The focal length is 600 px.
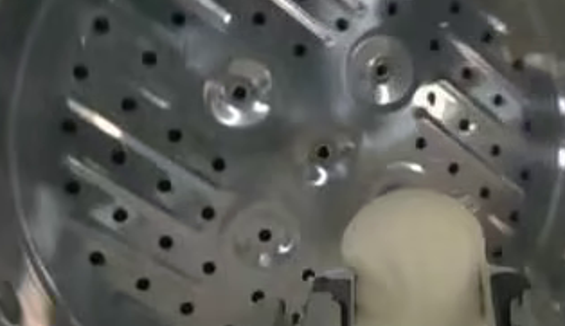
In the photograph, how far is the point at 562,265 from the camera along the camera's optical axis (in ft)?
0.983

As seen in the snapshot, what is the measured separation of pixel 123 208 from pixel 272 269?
0.077 meters

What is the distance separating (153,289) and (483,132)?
186 mm

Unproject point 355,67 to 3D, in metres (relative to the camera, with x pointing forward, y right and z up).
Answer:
(0.298, 0.037, 0.048)

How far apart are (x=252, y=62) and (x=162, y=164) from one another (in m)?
0.064

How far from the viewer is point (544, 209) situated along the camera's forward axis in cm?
32.1

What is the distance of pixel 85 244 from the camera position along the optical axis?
11.56 inches

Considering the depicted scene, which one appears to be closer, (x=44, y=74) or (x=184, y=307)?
(x=44, y=74)

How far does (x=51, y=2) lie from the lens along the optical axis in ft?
0.882

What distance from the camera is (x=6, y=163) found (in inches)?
10.63

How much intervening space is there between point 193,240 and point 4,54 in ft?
0.377

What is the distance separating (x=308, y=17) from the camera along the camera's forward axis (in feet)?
0.953

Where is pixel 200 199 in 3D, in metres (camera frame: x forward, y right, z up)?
(0.301, -0.038, -0.017)

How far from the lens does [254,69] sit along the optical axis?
0.956 feet

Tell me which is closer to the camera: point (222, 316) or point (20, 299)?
point (20, 299)

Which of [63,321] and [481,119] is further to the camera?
[481,119]

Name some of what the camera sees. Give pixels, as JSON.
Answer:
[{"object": "bun", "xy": [418, 254]}]

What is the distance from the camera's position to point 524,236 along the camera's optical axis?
0.325 meters
